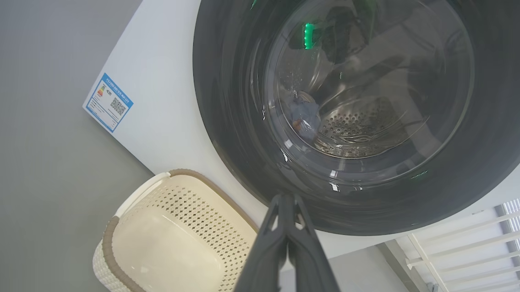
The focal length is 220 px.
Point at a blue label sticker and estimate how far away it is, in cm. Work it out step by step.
Pixel: (107, 102)
Endpoints: (94, 90), (123, 117)
Apparent span = sqrt((123 - 94)**2 + (117 - 90)**2) = 40 px
Physical span ~ 7.0 cm
Distance = focal length * physical span / apparent span = 220 * 7.0 / 40 = 38.5 cm
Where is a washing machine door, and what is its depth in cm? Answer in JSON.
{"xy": [371, 100], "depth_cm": 35.8}
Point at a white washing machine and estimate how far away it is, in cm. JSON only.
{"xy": [161, 100], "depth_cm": 37.6}
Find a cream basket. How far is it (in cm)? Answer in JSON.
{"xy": [107, 238], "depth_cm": 25.5}
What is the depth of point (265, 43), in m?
0.305
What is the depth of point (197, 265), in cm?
46.5
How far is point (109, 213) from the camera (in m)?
0.385
